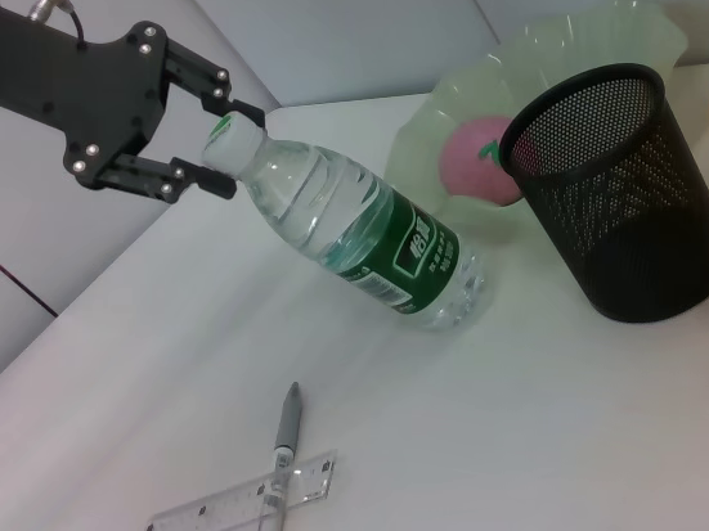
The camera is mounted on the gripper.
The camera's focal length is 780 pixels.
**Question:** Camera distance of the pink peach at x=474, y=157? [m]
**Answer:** The depth is 0.509 metres.

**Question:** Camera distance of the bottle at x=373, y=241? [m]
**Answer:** The depth is 0.419 metres.

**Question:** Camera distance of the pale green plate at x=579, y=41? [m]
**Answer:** The depth is 0.569 metres.

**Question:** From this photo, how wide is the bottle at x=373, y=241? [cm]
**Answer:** Around 5.9 centimetres, I'd say.

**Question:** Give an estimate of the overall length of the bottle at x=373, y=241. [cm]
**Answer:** Around 18.4 centimetres long.

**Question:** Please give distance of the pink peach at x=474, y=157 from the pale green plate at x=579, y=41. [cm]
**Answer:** Best guess: 13.4 centimetres.

